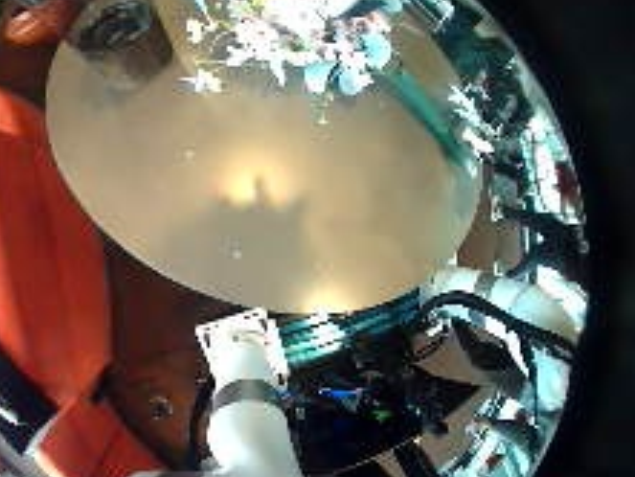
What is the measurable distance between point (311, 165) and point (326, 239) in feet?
0.333

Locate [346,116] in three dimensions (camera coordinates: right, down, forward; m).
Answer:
(0.057, -0.177, 0.323)

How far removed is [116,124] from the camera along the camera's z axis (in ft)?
0.645

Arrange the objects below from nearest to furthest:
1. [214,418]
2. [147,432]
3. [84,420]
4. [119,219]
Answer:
[214,418], [119,219], [84,420], [147,432]

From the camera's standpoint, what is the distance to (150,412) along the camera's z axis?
29.49 inches

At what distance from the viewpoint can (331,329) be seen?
409 mm

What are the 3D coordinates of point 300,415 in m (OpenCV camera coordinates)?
(0.004, 0.391, 0.410)

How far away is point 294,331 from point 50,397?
824 millimetres

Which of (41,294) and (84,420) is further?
(84,420)

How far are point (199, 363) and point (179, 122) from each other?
1.112m

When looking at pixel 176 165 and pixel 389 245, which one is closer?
pixel 176 165

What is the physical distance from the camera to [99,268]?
63.5 cm

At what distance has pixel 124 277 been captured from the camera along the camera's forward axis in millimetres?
729

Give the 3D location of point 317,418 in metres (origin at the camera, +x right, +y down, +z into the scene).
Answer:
(0.045, 0.400, 0.420)

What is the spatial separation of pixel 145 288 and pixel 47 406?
694mm

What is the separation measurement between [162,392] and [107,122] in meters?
1.325

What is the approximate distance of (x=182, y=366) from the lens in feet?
2.744

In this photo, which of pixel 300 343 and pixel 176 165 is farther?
pixel 300 343

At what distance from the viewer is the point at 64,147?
159mm

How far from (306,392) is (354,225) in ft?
1.125

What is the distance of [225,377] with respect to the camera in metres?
0.229

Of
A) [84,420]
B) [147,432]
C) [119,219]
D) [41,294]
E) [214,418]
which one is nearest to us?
[214,418]

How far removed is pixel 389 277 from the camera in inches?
14.05
